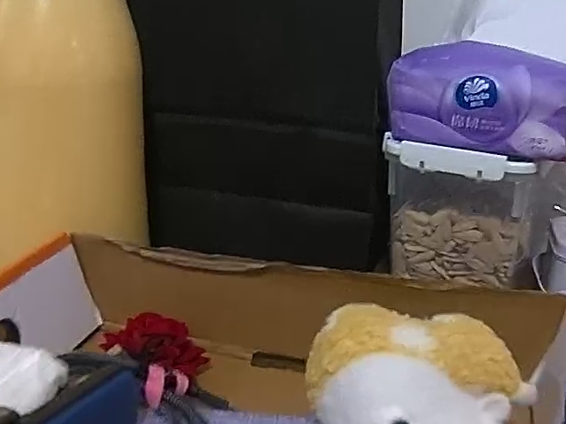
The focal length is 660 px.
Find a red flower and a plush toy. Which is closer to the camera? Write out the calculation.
Red flower: pixel (157, 339), depth ≈ 35.8 cm
Plush toy: pixel (413, 399), depth ≈ 23.1 cm
Depths: 23.1 < 35.8
Answer: plush toy
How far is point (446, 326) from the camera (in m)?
0.29
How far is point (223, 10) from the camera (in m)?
0.50
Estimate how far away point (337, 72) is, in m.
0.48
